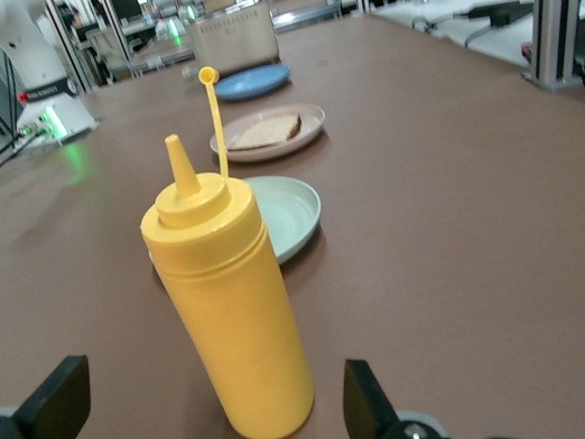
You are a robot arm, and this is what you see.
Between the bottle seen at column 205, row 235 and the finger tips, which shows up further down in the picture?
the finger tips
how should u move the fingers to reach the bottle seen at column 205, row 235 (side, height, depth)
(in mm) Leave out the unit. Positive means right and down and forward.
-9, -43, +42
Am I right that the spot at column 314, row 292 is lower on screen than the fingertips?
no
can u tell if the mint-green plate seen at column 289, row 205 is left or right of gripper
right
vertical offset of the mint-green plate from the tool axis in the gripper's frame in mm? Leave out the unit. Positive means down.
-25
